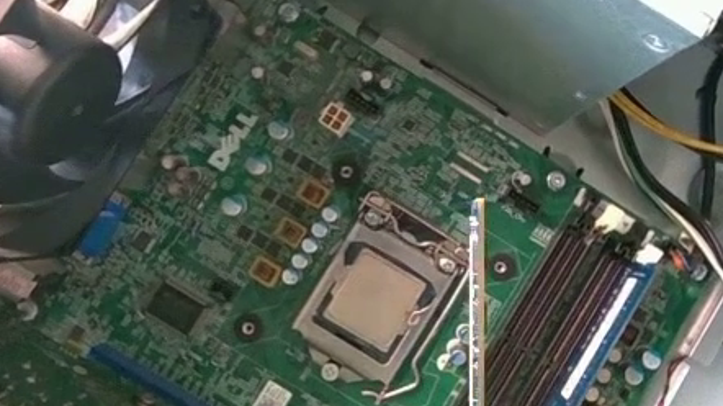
**Question:** If a function returns true when its first argument is farther from the camera, does `check(the CPU socket, the black fan)` return true?
**Answer:** yes

**Question:** If the photo were rotated 180 degrees, would the black fan be to the left or right of the CPU socket?
**Answer:** right

**Question:** If someone meant to list the CPU socket and the black fan from right to left but mistakenly went left to right, which would they name first, the CPU socket or the black fan?
**Answer:** the black fan

**Question:** If the CPU socket were picked up and set down right beside the black fan, would it have moved mostly toward the camera or away from the camera?
**Answer:** toward the camera

